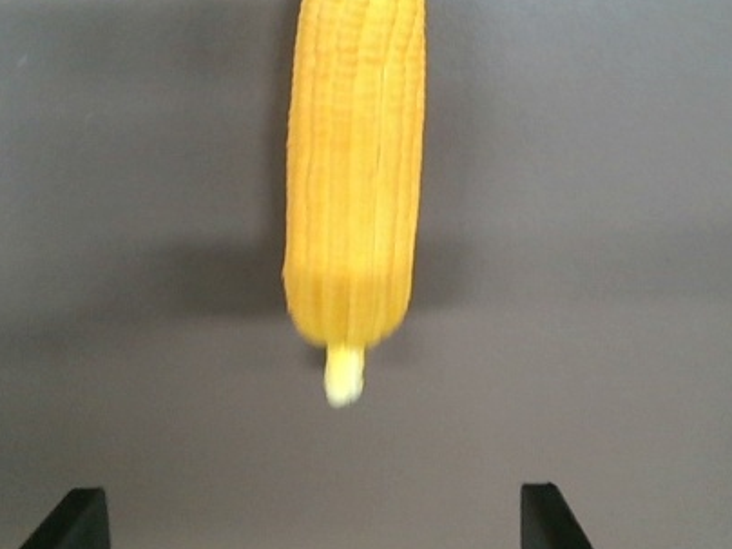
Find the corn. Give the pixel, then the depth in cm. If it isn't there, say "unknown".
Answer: [359, 109], 23.1 cm
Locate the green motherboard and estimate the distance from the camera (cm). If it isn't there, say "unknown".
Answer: unknown
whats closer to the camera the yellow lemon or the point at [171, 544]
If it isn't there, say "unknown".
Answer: unknown
